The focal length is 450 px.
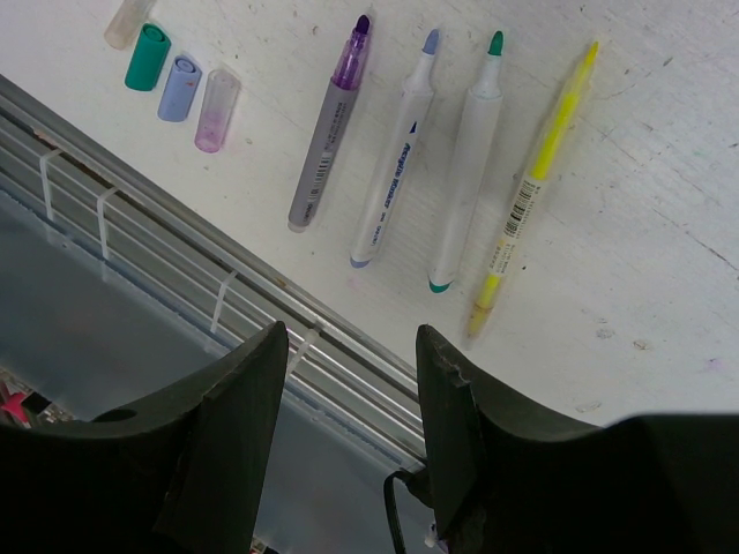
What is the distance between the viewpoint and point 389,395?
12.23 inches

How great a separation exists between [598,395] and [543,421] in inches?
7.15

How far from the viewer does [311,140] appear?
0.195 meters

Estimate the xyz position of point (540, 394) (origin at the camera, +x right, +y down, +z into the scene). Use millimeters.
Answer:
(93, 60, 243)

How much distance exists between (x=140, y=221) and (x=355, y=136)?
19.3cm

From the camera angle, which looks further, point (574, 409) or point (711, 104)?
point (574, 409)

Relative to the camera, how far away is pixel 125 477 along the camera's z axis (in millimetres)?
52

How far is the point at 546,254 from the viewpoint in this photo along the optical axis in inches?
7.53

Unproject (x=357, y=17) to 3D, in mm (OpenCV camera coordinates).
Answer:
(-5, -97, 164)

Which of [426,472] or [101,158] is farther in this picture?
[426,472]

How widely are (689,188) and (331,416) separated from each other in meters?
0.280

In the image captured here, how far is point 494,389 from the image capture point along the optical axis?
92 millimetres

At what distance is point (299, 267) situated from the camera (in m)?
0.259

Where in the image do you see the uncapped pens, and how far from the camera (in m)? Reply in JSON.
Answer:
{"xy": [397, 150], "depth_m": 0.179}

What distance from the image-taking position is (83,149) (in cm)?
28.4

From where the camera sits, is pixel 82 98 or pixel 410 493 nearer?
pixel 82 98

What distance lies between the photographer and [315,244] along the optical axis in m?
0.243

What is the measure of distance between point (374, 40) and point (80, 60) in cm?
16.7
